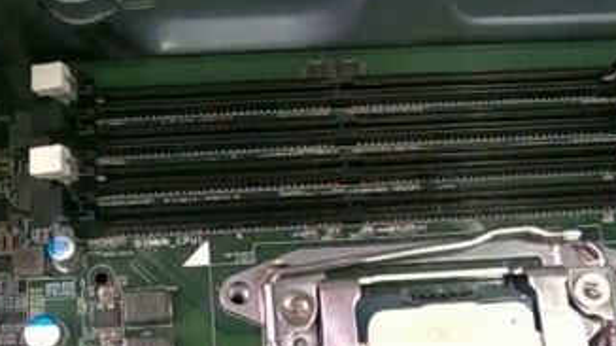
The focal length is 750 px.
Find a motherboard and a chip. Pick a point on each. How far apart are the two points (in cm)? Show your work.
Motherboard: pixel (65, 294), depth: about 17.7 cm
Chip: pixel (148, 307), depth: about 16.9 cm
Offset across the image: about 2.1 cm
Depth offset = 17.7 - 16.9 = 0.8 cm
Distance = sqrt(offset across the image^2 + depth offset^2) = sqrt(2.1^2 + 0.8^2) = 2.2 cm
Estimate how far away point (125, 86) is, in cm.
18.9
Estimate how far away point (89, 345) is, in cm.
17.4
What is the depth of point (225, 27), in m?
0.186
